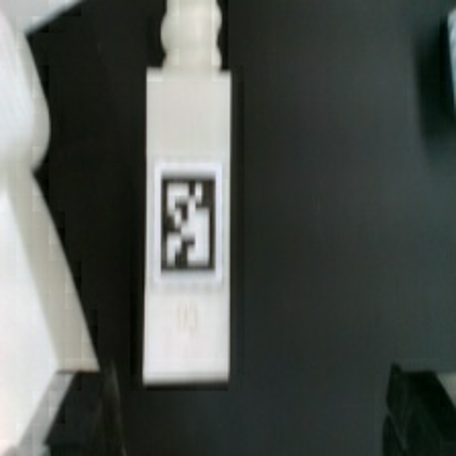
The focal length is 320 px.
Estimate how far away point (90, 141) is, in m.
0.15
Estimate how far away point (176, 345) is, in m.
0.12
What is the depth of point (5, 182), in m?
0.12
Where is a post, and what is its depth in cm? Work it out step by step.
Pixel: (188, 306)
Edges: (146, 192), (228, 192)
Apparent size = 228 - 146 = 82 px
True size ≈ 2.9 cm
Depth = focal length * true size / apparent size = 320 * 2.9 / 82 = 11.3 cm
